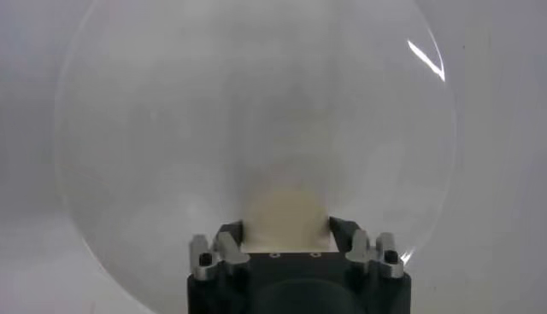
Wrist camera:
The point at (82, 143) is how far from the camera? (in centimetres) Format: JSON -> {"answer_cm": 18.7}
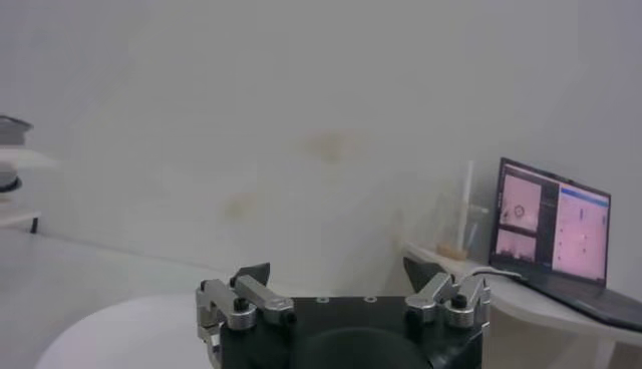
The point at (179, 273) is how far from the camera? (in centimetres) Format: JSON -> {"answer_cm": 63.0}
